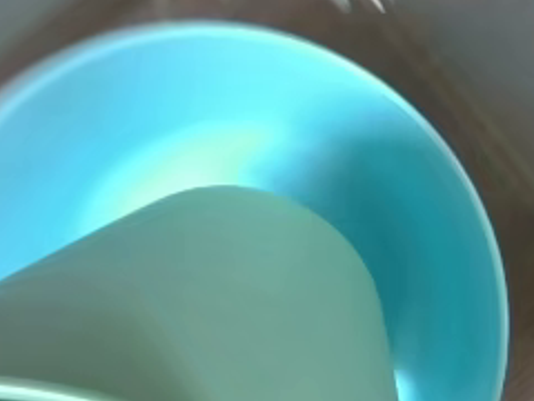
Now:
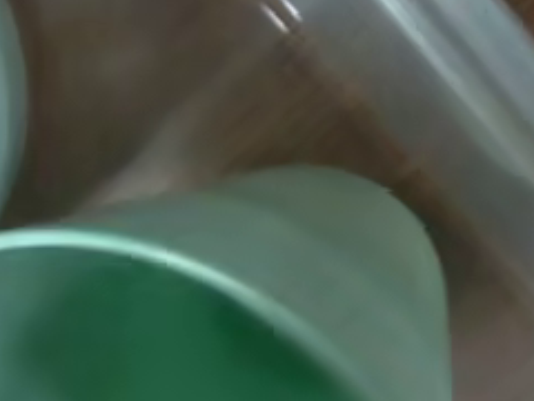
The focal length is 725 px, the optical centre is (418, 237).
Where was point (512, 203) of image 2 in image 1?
out of view
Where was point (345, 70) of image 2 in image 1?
out of view
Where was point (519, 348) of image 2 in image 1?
out of view
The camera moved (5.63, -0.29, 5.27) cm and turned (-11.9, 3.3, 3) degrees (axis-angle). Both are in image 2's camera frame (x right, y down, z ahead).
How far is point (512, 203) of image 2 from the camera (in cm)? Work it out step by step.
Same point in image 1: out of view, so can't triangulate
Estimated depth ≈ 17.1 cm
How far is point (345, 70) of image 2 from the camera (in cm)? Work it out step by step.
Same point in image 1: out of view, so can't triangulate
Estimated depth ≈ 15.9 cm
